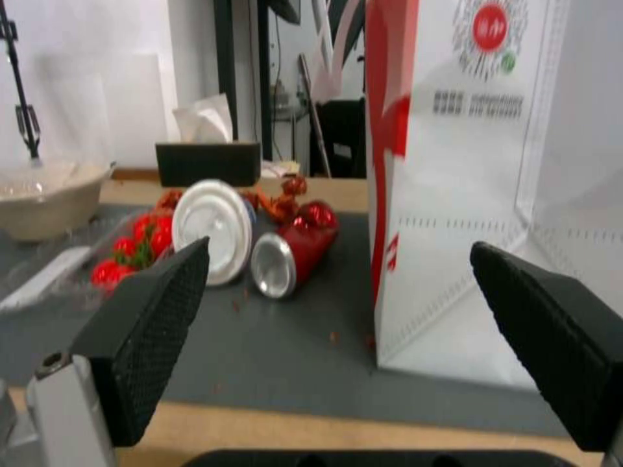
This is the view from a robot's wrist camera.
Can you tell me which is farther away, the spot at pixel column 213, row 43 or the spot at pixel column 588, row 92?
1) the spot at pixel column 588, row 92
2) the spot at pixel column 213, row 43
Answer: 2
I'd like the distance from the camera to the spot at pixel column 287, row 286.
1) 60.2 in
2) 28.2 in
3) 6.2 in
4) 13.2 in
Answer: 4
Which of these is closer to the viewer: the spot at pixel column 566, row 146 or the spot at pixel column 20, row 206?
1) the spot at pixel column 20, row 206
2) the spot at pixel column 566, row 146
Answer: 2
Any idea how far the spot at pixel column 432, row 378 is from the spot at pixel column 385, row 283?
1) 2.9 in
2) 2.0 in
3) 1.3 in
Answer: 1
